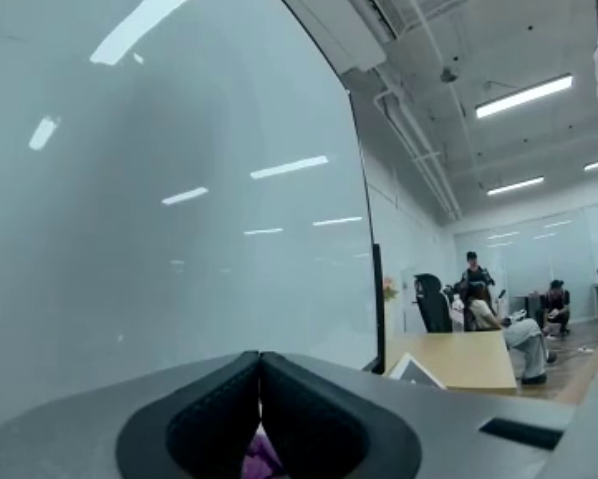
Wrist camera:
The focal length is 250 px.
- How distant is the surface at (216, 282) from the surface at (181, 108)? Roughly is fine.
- 17 centimeters
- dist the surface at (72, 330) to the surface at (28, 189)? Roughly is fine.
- 9 centimeters
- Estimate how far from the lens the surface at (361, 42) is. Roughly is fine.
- 168 centimeters
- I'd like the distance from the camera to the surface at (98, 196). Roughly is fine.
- 14 centimeters
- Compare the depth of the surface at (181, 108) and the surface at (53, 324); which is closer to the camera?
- The surface at (53, 324)
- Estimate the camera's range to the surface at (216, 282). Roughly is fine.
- 22 centimeters
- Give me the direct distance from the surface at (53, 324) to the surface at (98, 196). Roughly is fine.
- 9 centimeters
